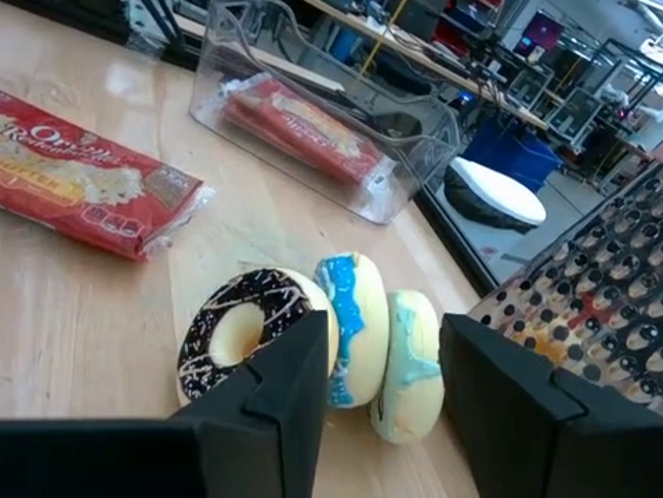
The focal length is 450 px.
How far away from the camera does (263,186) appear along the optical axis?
40.3 cm

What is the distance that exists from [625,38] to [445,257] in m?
5.29

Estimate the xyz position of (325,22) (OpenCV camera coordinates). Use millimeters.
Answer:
(-30, -1118, 2213)

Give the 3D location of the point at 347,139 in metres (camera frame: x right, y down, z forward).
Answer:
(0.016, -0.107, 0.439)

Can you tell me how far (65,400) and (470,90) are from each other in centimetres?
249.8

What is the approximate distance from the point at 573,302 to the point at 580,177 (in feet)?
17.68

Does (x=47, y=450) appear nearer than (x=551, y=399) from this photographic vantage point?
Yes

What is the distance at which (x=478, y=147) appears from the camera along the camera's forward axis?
115.90 inches

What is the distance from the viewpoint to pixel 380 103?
2.196 feet

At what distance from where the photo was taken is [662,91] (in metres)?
4.38

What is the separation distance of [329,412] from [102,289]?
141mm

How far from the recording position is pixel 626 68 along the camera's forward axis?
4.44 m

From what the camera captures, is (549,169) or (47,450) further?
(549,169)

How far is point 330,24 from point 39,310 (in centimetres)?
232.4

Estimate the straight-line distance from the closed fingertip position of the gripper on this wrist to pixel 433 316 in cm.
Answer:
12.8

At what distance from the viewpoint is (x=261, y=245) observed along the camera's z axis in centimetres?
33.6

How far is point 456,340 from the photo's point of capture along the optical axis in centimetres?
9.2

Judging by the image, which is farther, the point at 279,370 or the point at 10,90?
the point at 10,90

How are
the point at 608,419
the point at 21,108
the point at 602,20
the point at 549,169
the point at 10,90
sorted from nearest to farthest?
1. the point at 608,419
2. the point at 21,108
3. the point at 10,90
4. the point at 549,169
5. the point at 602,20

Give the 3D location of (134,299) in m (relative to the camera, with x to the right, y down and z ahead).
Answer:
(-0.108, 0.028, 0.246)

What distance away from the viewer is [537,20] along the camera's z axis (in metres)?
4.51

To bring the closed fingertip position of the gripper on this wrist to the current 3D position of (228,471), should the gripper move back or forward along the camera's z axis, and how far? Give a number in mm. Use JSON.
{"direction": "back", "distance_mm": 67}

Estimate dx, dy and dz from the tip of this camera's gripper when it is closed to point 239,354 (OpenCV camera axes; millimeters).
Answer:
(-54, 29, 95)

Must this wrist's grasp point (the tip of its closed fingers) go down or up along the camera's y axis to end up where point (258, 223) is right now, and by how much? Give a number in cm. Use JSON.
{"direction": "up", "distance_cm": 3.9}

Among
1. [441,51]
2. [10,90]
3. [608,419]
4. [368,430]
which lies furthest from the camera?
[441,51]

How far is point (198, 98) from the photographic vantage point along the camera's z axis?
0.43 m

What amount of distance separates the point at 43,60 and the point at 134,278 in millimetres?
253
